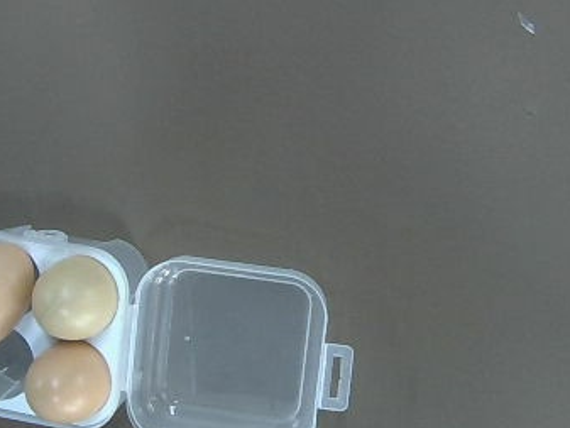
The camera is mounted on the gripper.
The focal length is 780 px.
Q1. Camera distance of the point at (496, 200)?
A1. Its depth is about 0.406 metres.

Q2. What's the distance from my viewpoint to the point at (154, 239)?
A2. I'd say 0.448 metres.

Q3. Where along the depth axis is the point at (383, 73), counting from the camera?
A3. 0.408 metres.

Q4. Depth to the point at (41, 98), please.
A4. Approximately 0.450 metres.

